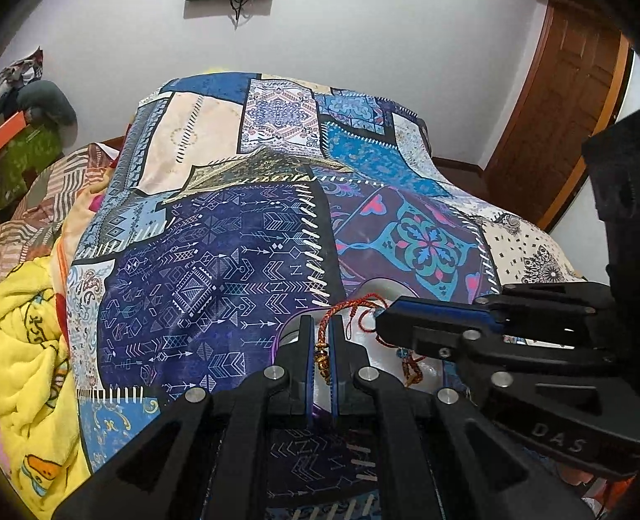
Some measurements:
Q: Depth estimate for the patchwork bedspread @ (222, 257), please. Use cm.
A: around 17.0 cm
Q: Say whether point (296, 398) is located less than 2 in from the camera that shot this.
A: no
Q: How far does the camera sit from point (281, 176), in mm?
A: around 251 mm
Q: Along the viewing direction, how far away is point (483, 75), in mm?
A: around 1174 mm
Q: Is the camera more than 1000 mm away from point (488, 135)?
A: yes
